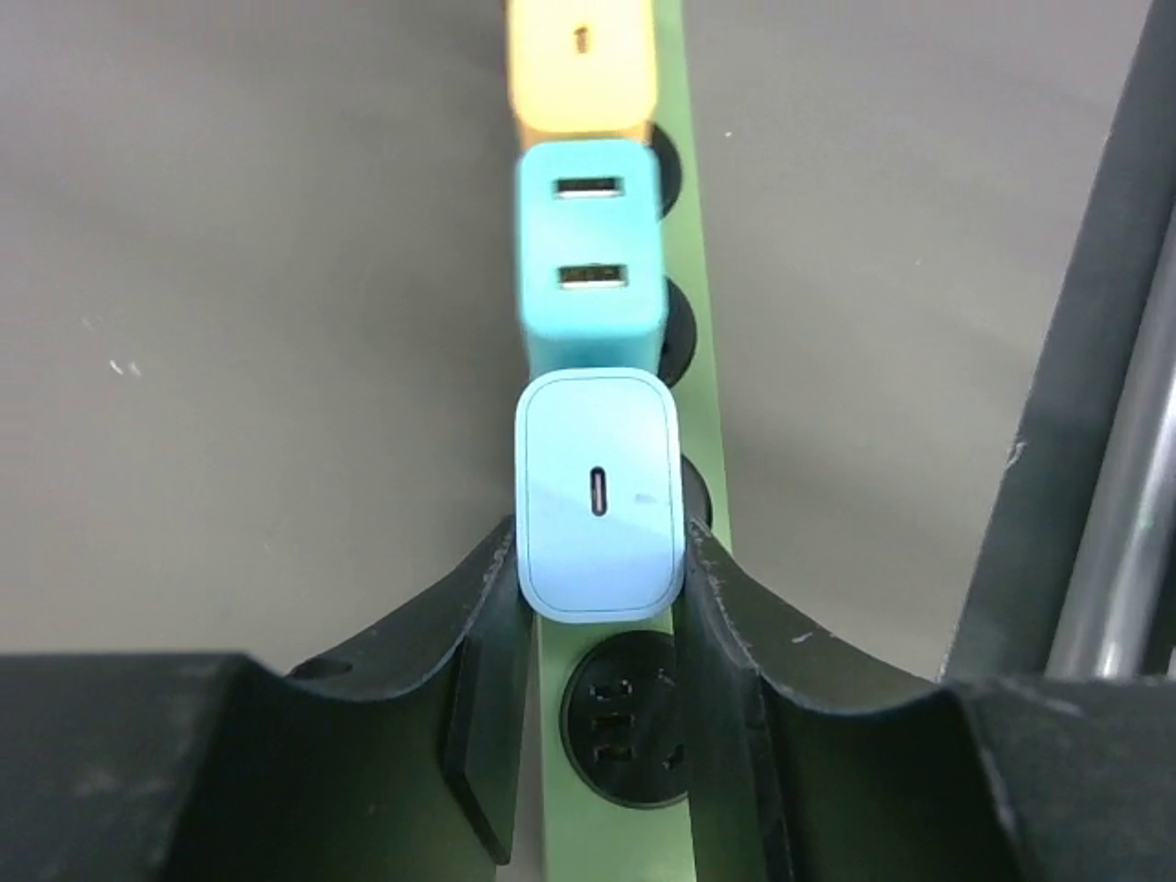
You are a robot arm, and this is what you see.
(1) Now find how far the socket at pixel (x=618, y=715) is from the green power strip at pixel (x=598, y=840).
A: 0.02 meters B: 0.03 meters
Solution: B: 0.03 meters
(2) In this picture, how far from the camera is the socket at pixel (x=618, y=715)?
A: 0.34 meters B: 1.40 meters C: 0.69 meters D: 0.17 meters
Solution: D: 0.17 meters
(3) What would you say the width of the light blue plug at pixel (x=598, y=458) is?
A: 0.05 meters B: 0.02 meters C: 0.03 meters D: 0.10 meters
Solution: C: 0.03 meters
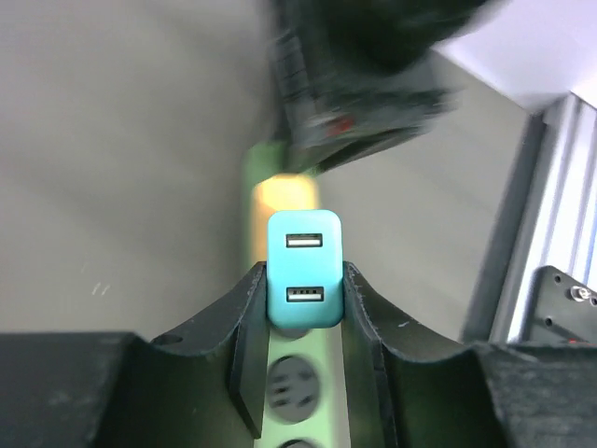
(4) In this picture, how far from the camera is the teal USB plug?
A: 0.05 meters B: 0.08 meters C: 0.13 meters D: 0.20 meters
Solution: C: 0.13 meters
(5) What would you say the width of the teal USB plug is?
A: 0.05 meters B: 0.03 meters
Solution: B: 0.03 meters
